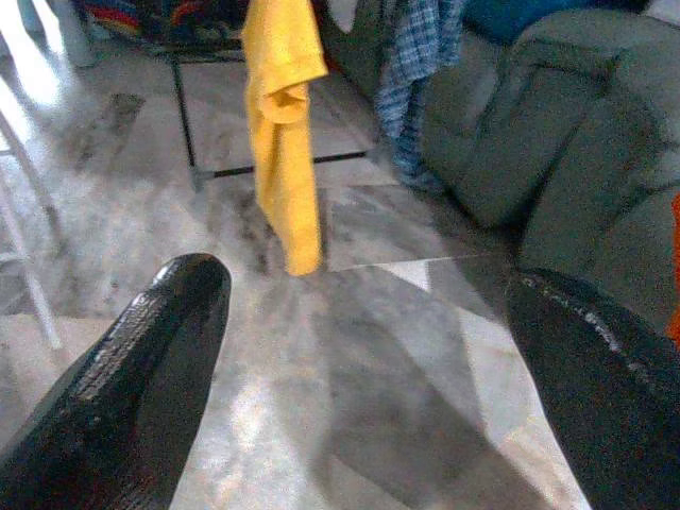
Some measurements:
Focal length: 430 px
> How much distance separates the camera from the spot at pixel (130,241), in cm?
The depth is 91.5 centimetres.
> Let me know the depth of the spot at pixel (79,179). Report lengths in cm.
Somewhere near 100.6 centimetres.
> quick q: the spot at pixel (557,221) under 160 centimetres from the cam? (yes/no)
yes
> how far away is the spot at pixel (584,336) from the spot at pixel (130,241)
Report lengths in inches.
38.6 inches
